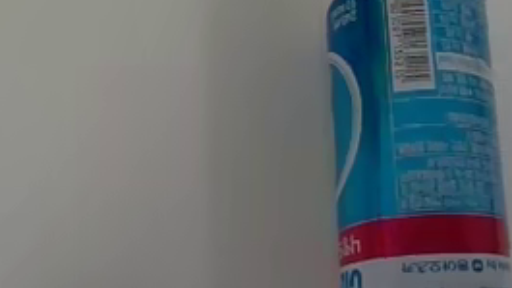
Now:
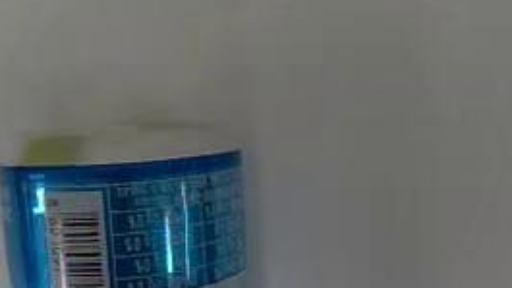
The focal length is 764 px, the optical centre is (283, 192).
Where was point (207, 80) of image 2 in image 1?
hidden
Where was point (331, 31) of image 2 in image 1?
out of view
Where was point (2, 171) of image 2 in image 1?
out of view
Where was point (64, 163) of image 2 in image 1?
out of view
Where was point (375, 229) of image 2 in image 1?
out of view
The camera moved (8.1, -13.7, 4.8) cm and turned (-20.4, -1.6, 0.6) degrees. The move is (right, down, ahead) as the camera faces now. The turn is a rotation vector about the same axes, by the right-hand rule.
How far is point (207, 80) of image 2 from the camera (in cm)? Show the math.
Match in image 1: hidden, so can't triangulate
Depth ≈ 19.1 cm
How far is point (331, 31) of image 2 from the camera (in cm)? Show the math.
Match in image 1: out of view, so can't triangulate
Depth ≈ 18.9 cm
